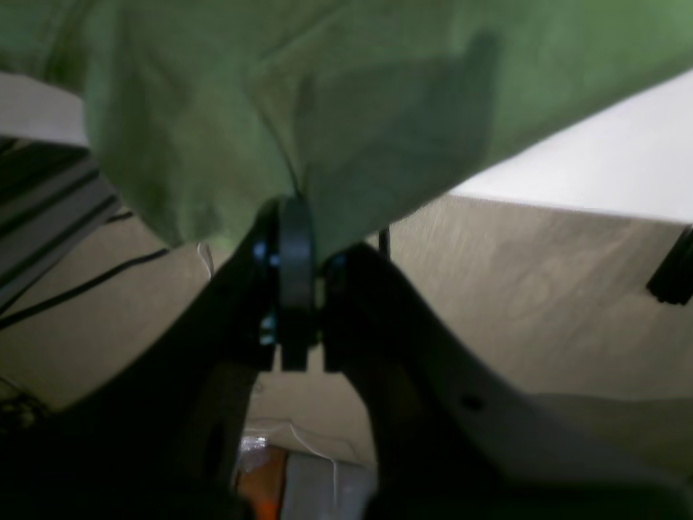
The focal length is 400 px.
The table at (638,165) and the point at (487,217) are 76.3 cm apart.
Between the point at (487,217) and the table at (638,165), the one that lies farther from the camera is the point at (487,217).
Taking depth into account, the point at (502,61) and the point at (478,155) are 2.5 cm apart.
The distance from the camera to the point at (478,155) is 11.9 cm.
